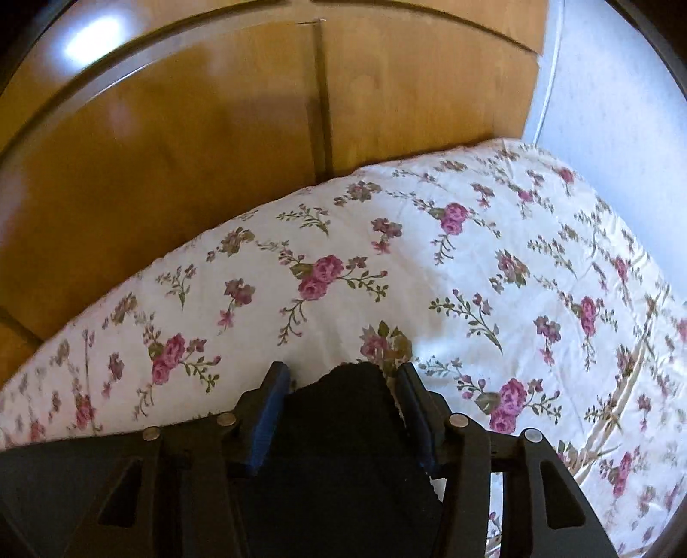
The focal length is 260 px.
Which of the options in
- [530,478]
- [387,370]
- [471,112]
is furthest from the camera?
[471,112]

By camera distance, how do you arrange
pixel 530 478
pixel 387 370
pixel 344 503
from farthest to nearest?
pixel 387 370, pixel 344 503, pixel 530 478

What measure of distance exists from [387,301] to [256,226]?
0.102m

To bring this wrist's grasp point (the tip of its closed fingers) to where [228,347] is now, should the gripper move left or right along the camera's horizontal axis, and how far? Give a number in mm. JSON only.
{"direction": "left", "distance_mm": 58}

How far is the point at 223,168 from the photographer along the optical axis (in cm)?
16.7

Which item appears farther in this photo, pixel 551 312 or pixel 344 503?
pixel 551 312

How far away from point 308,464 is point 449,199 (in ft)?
0.624

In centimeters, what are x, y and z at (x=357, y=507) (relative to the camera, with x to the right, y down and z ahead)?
(0.6, 7.8, 7.6)

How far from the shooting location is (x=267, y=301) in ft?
0.446

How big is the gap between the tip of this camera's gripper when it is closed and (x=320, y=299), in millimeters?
38

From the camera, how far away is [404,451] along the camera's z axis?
91 millimetres

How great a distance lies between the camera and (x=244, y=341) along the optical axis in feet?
0.410

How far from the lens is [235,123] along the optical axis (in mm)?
145

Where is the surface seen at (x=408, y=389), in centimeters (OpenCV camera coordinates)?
(2.6, 3.5, 9.6)

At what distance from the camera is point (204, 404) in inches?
4.24

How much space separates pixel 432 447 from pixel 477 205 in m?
0.177

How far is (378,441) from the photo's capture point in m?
0.096

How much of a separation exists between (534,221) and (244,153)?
23.4 centimetres

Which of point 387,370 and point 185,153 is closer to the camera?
point 387,370

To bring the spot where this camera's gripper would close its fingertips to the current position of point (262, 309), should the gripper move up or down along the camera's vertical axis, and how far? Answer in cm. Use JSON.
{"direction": "up", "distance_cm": 3.1}

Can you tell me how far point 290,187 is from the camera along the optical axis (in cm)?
21.1

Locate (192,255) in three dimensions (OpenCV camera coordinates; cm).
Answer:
(-10.2, -2.9, 15.9)

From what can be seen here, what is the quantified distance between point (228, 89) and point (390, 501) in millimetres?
239

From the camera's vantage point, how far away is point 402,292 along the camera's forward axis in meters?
0.136

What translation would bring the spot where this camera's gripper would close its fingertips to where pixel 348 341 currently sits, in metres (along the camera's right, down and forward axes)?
(0.002, -0.016, -0.005)

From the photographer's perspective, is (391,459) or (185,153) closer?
(391,459)

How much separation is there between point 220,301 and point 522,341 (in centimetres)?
17.2
